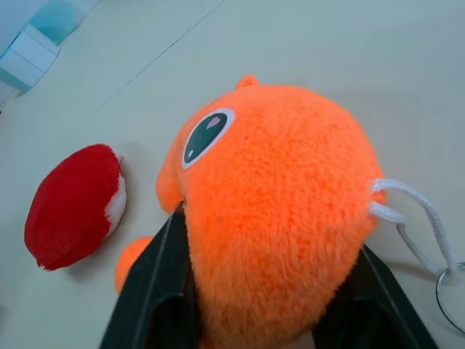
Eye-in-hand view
Edge to edge, the red plush toy at (78, 205) spans 6.7 cm.
Between the orange plush toy at (272, 167) and the red plush toy at (78, 205), the distance is 13.5 cm.
Out of the red plush toy at (78, 205) and the orange plush toy at (272, 167), the one further from the camera is the red plush toy.
